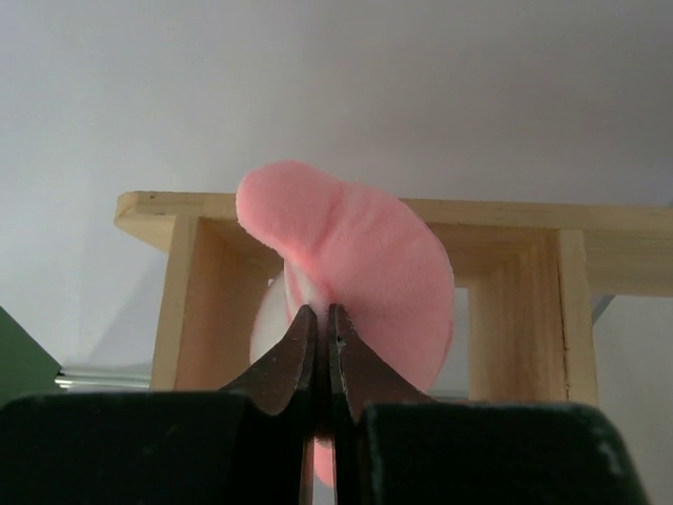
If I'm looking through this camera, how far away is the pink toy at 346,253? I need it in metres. approx. 0.153 m
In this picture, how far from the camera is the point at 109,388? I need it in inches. approx. 32.6 in
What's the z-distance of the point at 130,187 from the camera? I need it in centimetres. approx. 48.8 cm
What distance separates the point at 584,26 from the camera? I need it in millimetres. approx. 330 mm
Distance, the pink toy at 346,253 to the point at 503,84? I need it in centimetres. approx. 30.3 cm
